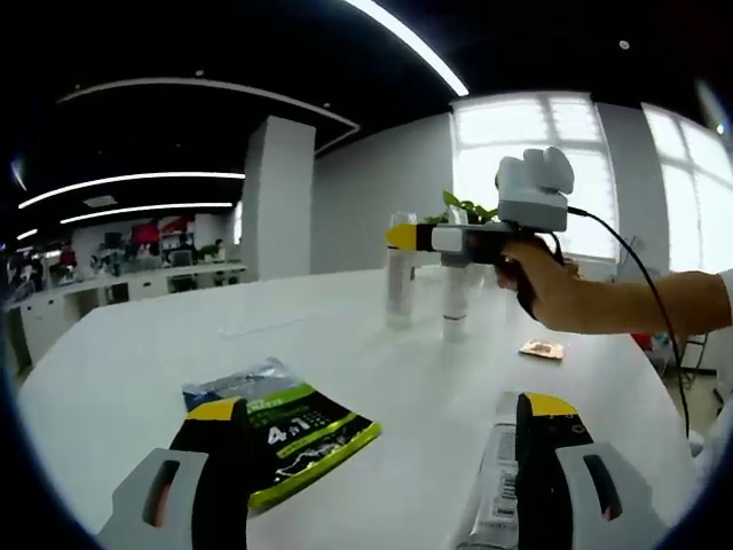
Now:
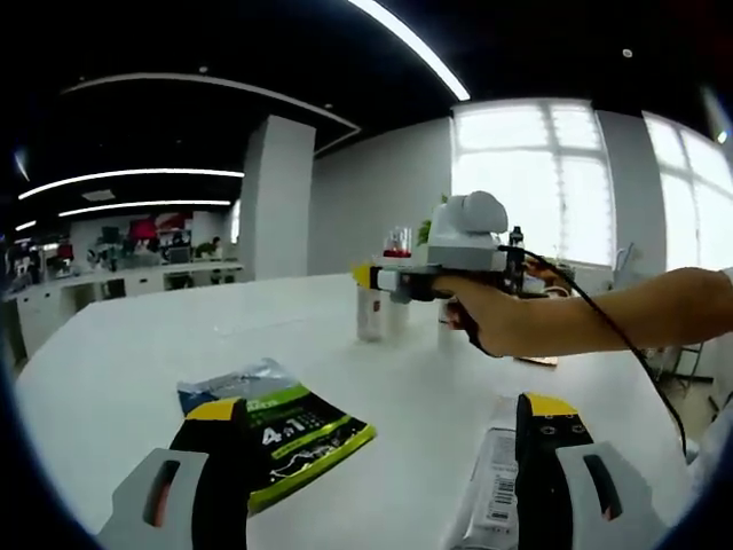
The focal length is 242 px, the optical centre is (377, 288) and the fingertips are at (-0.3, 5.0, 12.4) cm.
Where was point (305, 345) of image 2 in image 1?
[310, 344]
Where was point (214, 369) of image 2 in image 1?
[219, 370]
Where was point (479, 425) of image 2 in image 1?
[486, 420]
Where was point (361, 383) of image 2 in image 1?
[367, 380]
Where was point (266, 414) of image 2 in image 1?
[271, 413]
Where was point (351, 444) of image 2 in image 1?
[356, 441]
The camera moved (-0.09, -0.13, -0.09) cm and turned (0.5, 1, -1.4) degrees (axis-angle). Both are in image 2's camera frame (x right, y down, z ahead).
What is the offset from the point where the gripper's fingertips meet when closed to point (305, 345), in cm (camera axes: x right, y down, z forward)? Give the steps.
In image 1: (310, 344)
Lens distortion: small
Without the rotation = (310, 344) rotated by (-0.5, -1, 1.4) degrees = (304, 345)
Parallax in x = 304 − 305 = -1 px, too small to triangulate
Depth by eye ≈ 30.7 cm
Right of the camera ≈ -9.6 cm
Down from the camera ≈ 7.6 cm
Offset = (right, down, depth) − fingertips = (-9.6, 7.6, 30.7) − (-0.3, 5.0, 12.4) = (-9.3, 2.6, 18.3) cm
Between the fingers? no
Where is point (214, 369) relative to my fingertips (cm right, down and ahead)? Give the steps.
In image 1: (219, 370)
Lens distortion: too large to triangulate
Depth by eye ≈ 20.9 cm
Right of the camera ≈ -17.7 cm
Down from the camera ≈ 8.8 cm
Offset = (right, down, depth) − fingertips = (-17.7, 8.8, 20.9) − (-0.3, 5.0, 12.4) = (-17.4, 3.8, 8.5) cm
Between the fingers? no
